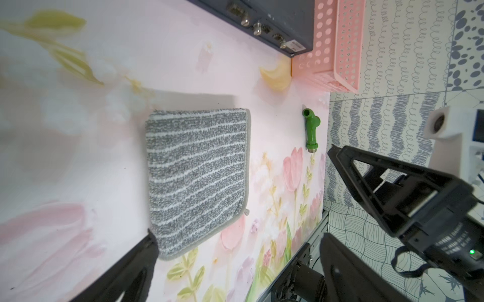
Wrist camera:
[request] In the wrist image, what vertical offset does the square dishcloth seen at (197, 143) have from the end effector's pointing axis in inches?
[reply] Up 0.6in
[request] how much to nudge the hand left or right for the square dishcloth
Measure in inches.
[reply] Left 1.7in
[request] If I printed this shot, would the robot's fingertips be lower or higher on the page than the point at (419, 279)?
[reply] Higher
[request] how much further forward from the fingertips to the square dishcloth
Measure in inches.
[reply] Approx. 3.6in
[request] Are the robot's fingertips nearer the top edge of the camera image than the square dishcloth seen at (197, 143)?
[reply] No
